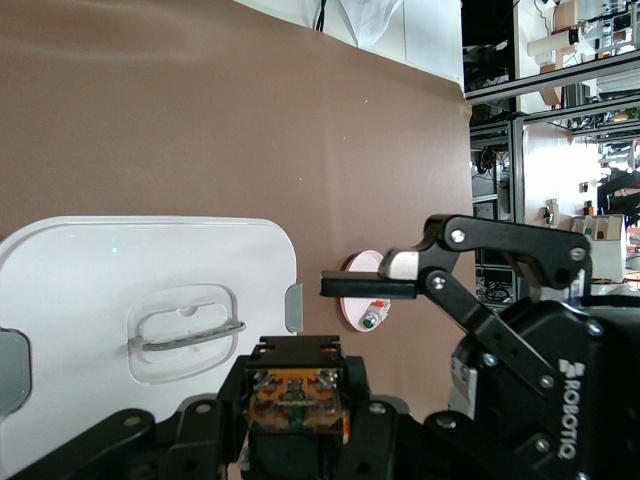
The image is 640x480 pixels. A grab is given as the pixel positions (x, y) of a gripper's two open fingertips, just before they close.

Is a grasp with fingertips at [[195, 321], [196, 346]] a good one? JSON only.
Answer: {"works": true}

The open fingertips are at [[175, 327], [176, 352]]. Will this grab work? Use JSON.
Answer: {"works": true}

